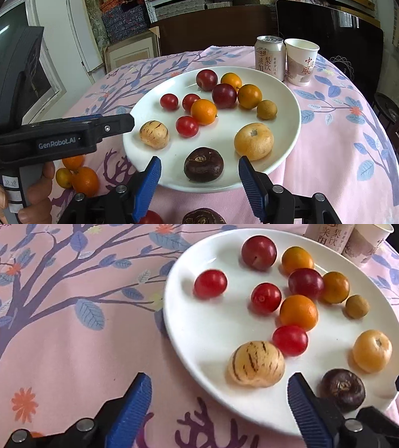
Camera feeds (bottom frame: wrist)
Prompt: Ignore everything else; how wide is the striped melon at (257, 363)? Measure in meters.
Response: 0.041 meters

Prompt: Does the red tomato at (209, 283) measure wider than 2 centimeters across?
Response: yes

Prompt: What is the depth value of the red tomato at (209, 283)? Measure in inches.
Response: 8.9 inches

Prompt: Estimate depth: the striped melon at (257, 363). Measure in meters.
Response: 0.159 meters

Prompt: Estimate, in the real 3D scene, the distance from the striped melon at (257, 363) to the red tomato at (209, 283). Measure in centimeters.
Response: 9.8 centimeters

